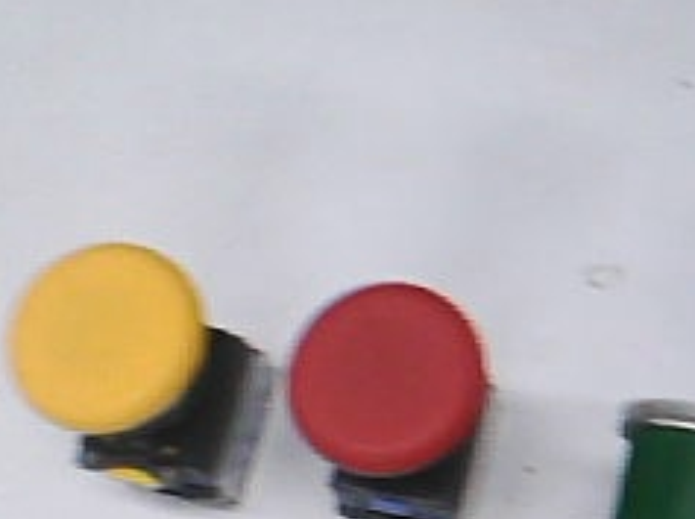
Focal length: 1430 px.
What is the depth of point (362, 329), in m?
0.277
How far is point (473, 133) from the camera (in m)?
0.363
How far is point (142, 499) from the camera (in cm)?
34.6
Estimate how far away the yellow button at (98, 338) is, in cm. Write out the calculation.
Physical span: about 3.8 cm
Edge pixels: (10, 338), (206, 338)
Span in pixels = 206 - 10 = 196 px
Depth = focal length * physical span / span in pixels = 1430 * 3.8 / 196 = 27.7 cm
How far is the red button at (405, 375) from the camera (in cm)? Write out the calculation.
Physical span: about 3.7 cm
Edge pixels: (292, 398), (482, 360)
Span in pixels = sqrt((482 - 292)^2 + (398 - 360)^2) = 194 px
Depth = focal length * physical span / span in pixels = 1430 * 3.7 / 194 = 27.3 cm
